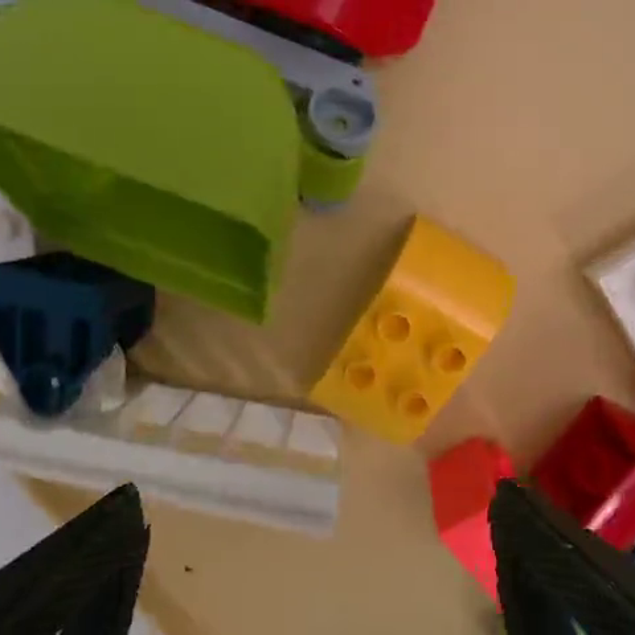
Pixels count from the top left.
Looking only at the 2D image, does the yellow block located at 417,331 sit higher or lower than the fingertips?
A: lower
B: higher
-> B
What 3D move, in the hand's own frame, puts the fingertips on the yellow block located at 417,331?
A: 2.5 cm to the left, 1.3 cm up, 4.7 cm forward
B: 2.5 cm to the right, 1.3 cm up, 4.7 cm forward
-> B
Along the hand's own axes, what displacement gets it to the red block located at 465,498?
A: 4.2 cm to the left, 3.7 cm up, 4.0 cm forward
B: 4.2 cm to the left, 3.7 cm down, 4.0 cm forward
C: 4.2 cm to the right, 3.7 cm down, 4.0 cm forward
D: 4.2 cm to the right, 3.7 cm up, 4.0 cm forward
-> C
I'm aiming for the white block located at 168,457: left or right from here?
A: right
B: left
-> B
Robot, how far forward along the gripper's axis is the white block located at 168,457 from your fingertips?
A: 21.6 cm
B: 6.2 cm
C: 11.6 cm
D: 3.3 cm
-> D
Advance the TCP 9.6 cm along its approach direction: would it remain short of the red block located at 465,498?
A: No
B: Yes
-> A
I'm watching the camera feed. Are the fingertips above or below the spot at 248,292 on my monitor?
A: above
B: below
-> B
